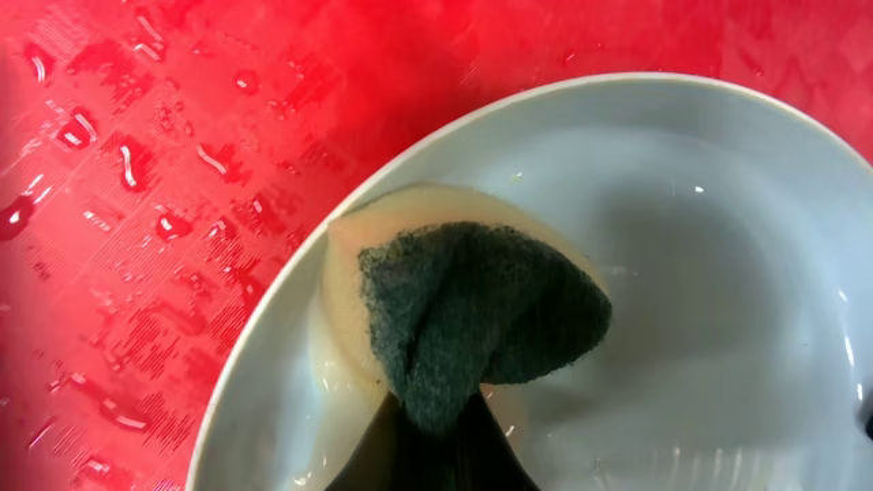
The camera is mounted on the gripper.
The plate near (704, 190) sits, compared with the sponge, to the right in the photo.
In image terms, the vertical direction the sponge must move to reach the plate near (704, 190) is up.
